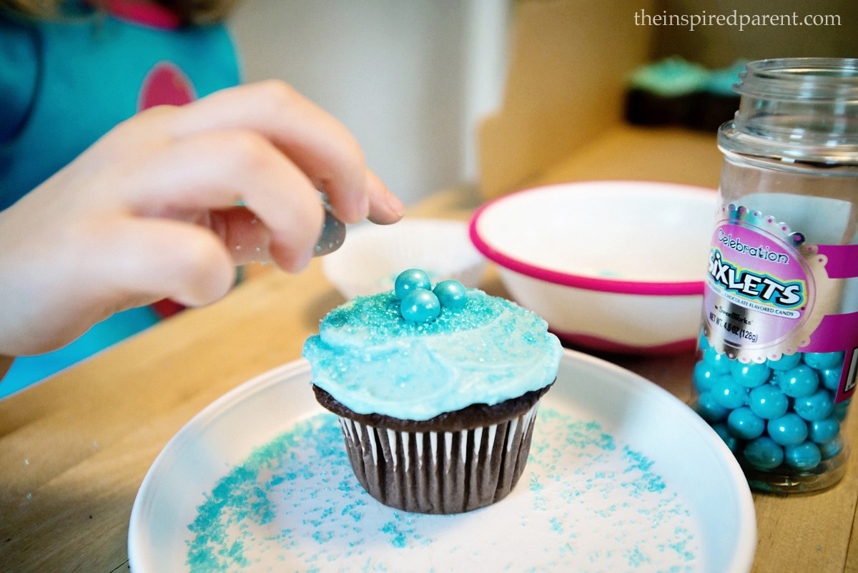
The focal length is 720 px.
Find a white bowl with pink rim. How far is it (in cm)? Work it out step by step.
Pixel: (605, 260)
Endpoints: (470, 229), (702, 282)
Span in the image = √((702 − 470)² + (282 − 229)²) = 238 px
Real span ≈ 10.1 cm
Depth = focal length × real span ÷ span in the image = 720 × 10.1 ÷ 238 = 30.6 cm
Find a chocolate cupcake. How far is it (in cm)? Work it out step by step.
Pixel: (435, 392)
Endpoints: (332, 312), (525, 461)
Span in the image = √((525 − 332)² + (461 − 312)²) = 244 px
Real span ≈ 7.0 cm
Depth = focal length × real span ÷ span in the image = 720 × 7.0 ÷ 244 = 20.7 cm
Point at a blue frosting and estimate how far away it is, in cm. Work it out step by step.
Pixel: (432, 356)
Endpoints: (308, 358), (560, 351)
Span in the image = √((560 − 308)² + (358 − 351)²) = 252 px
Real span ≈ 7.1 cm
Depth = focal length × real span ÷ span in the image = 720 × 7.1 ÷ 252 = 20.3 cm
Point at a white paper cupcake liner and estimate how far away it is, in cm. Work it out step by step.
Pixel: (440, 463)
Endpoints: (352, 466), (526, 460)
Span in the image = √((526 − 352)² + (466 − 460)²) = 174 px
Real span ≈ 5.0 cm
Depth = focal length × real span ÷ span in the image = 720 × 5.0 ÷ 174 = 20.7 cm
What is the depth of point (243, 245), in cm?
21.9
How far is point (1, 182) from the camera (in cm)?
34.0
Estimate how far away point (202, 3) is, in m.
0.423
